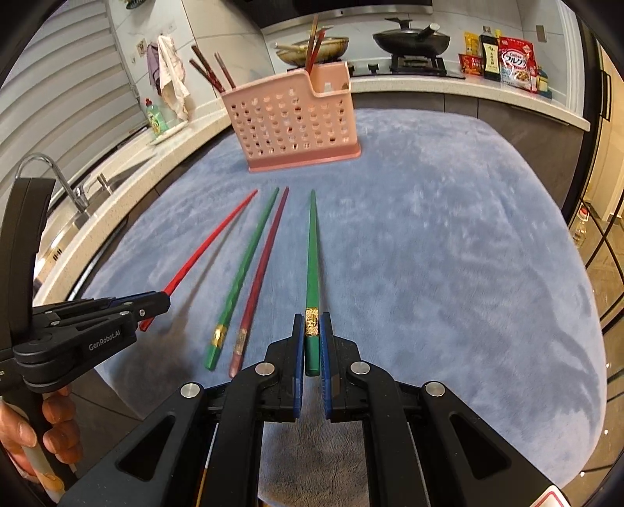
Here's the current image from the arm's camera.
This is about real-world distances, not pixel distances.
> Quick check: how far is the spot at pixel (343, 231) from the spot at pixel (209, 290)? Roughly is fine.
Straight line: 14 cm.
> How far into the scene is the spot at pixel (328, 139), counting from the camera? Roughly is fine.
32 cm or so.
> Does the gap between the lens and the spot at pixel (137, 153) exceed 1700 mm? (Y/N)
N
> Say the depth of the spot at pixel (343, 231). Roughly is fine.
Estimated at 24 cm.
